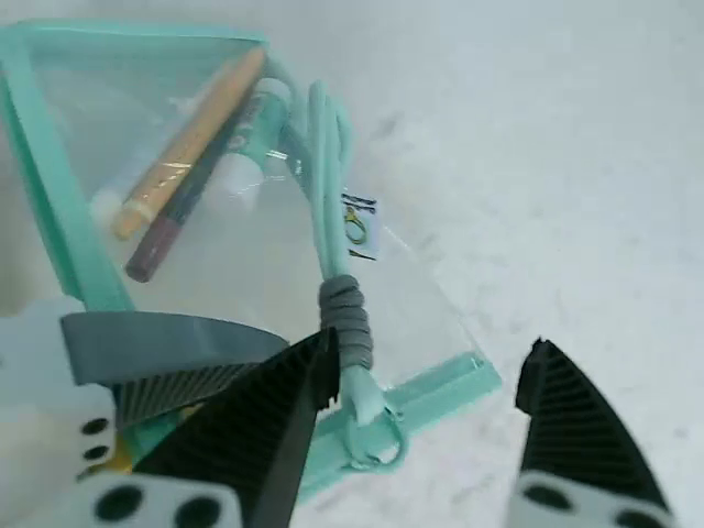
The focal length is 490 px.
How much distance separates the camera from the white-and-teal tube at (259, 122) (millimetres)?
Around 235 mm.

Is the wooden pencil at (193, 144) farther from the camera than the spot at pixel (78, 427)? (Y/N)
Y

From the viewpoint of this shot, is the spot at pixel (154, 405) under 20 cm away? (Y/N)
Y

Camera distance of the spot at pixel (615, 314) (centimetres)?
Depth: 29.5 cm.

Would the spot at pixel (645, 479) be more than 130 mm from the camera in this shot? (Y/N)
N

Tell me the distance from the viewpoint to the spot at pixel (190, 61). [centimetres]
I'd say 26.1 cm.

